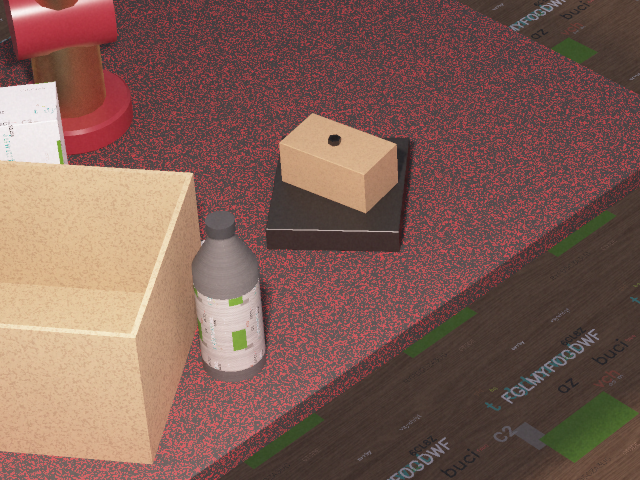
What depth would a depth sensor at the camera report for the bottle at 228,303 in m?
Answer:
Approx. 2.38 m.
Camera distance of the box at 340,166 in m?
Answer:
Approx. 2.58 m.
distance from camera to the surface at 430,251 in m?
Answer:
Approx. 2.59 m.
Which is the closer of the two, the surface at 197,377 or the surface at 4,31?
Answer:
The surface at 197,377.
